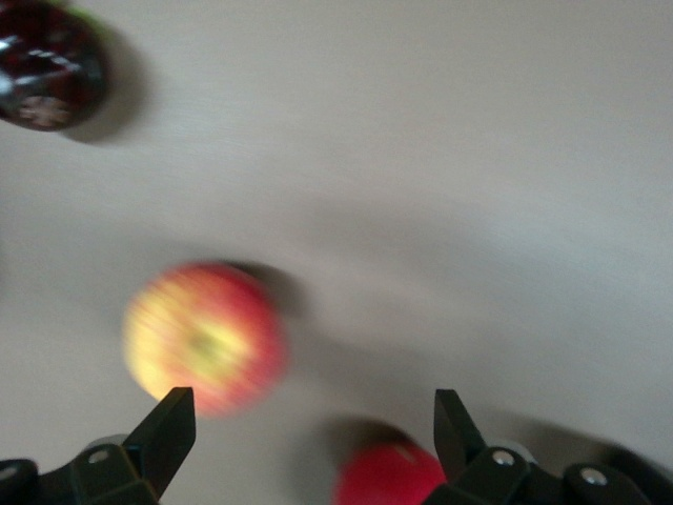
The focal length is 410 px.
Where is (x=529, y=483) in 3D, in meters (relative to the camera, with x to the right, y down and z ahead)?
(0.046, 0.055, 0.098)

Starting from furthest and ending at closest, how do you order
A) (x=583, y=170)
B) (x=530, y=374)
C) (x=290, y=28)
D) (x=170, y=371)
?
(x=530, y=374), (x=583, y=170), (x=290, y=28), (x=170, y=371)

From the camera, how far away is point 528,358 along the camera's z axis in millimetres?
259

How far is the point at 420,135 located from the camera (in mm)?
232

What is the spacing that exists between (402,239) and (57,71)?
18.7cm

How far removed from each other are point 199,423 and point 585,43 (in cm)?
32.1

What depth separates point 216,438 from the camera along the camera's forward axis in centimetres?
25.9

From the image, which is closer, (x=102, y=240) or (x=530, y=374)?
(x=102, y=240)

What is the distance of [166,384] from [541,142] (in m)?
0.24

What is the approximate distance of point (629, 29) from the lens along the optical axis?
22.6 cm

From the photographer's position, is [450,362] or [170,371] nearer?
[170,371]

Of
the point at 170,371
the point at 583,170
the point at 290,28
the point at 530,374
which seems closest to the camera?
the point at 170,371

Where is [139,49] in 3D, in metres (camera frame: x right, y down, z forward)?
(-0.108, -0.111, 0.217)

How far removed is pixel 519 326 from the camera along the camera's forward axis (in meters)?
0.26

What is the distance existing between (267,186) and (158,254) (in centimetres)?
7.5

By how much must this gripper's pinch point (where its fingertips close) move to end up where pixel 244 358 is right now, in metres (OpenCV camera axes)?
(-0.035, -0.014, 0.029)

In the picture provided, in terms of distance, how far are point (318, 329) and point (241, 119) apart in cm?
13.0

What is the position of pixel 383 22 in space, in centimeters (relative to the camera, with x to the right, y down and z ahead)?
(2.4, -12.7, 22.0)

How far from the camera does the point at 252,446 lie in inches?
10.29

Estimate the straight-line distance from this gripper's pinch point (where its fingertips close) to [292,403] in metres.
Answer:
0.10

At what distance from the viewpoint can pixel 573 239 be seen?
24.6cm

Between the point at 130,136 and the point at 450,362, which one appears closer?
the point at 130,136

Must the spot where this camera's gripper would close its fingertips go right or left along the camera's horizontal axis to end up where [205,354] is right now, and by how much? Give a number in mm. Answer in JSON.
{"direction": "left", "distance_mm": 52}

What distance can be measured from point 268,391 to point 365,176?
5.72 inches

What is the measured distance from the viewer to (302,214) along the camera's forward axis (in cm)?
23.7

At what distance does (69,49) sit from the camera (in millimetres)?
177

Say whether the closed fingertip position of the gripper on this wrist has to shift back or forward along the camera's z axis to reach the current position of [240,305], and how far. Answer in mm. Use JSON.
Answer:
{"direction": "forward", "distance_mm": 30}
